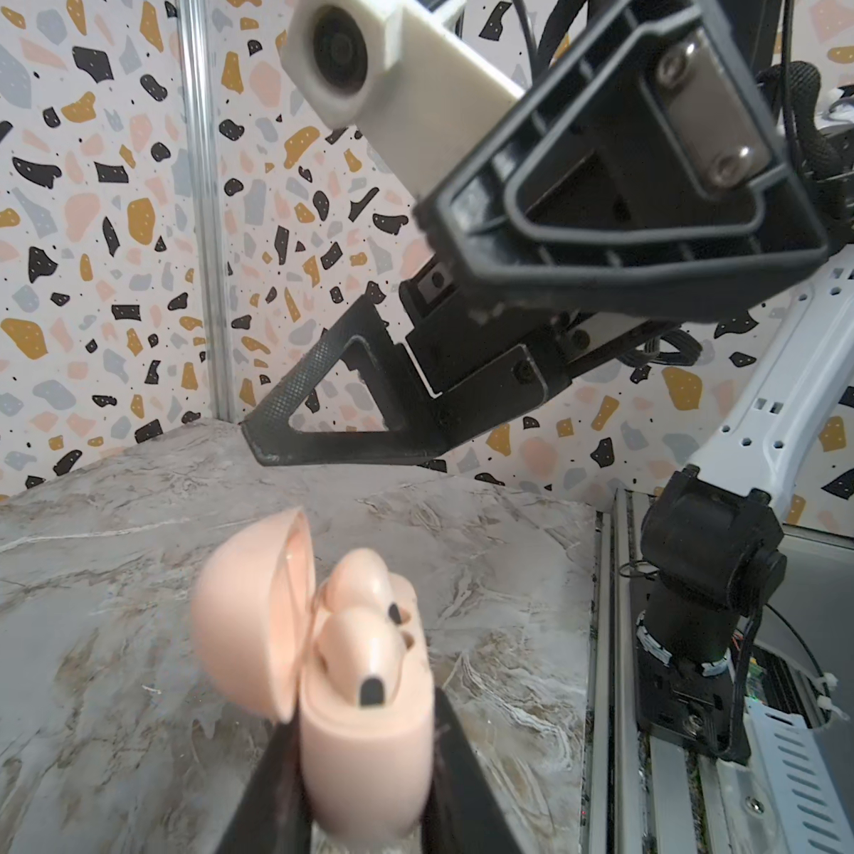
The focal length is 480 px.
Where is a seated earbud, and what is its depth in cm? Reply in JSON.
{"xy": [361, 647], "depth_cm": 7.1}
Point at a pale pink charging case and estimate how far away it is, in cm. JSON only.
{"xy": [261, 612], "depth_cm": 7.3}
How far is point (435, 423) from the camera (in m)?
0.193
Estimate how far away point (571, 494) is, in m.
0.759
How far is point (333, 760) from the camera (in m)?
0.066
